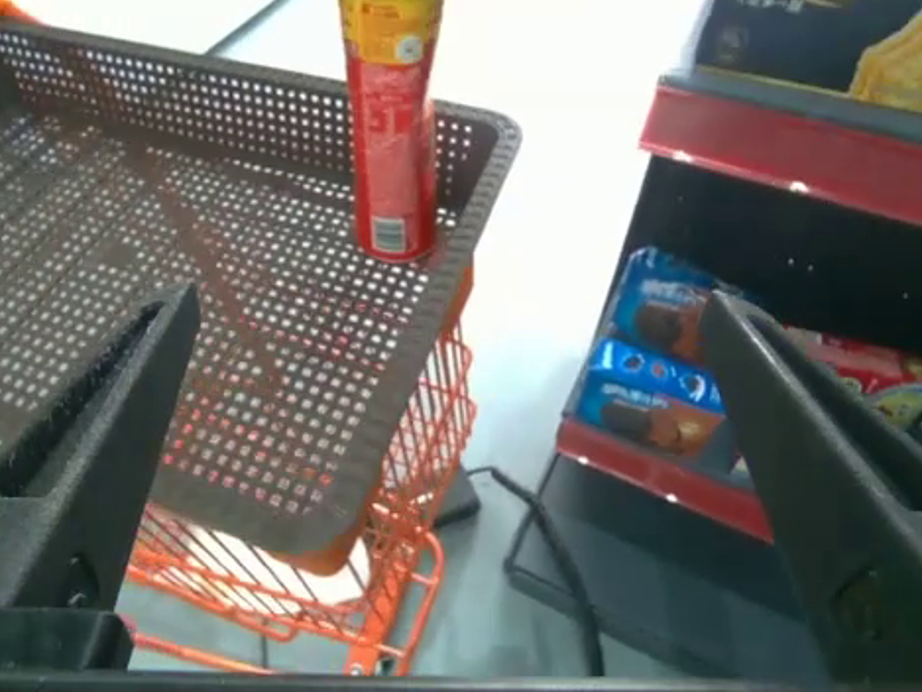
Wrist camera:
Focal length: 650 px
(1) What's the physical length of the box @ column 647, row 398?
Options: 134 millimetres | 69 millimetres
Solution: 134 millimetres
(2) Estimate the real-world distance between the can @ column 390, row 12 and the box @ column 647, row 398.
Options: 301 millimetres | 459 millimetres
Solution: 459 millimetres
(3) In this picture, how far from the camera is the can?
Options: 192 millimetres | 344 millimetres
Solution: 344 millimetres
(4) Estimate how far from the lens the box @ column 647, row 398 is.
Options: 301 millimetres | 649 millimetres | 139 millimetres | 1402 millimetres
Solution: 649 millimetres
